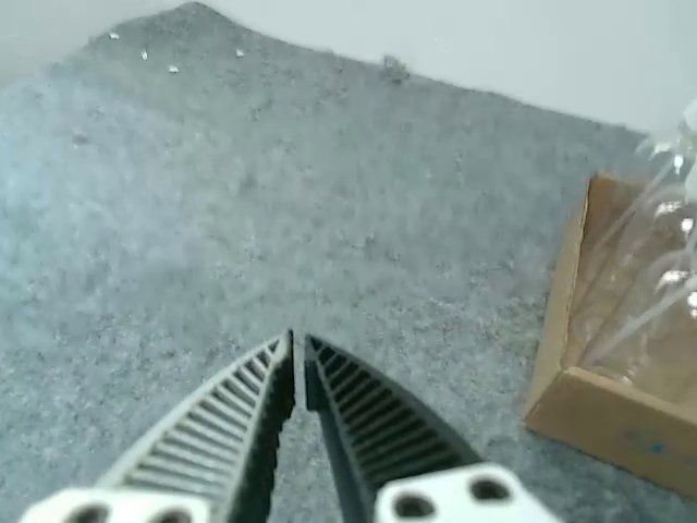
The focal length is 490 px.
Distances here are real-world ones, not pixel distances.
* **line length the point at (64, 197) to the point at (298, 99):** 0.224 m
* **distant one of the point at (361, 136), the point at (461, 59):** the point at (461, 59)
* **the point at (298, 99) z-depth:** 0.471 m
